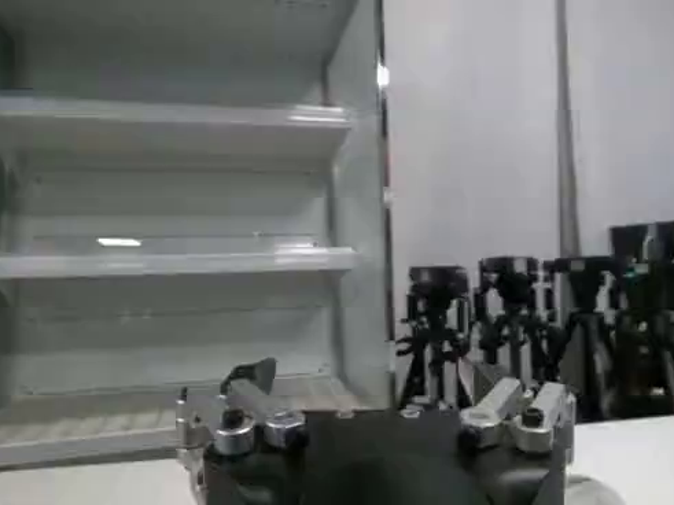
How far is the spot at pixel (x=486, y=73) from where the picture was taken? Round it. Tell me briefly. Approximately 1.9 m.
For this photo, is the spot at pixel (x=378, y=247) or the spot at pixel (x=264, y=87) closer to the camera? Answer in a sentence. That's the spot at pixel (x=378, y=247).
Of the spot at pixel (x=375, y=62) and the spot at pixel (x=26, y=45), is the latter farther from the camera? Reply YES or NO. YES
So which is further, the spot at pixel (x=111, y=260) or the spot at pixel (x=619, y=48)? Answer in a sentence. The more distant is the spot at pixel (x=619, y=48).
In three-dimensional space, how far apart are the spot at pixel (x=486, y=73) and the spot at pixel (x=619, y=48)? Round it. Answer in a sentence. I'd say 0.7 m.
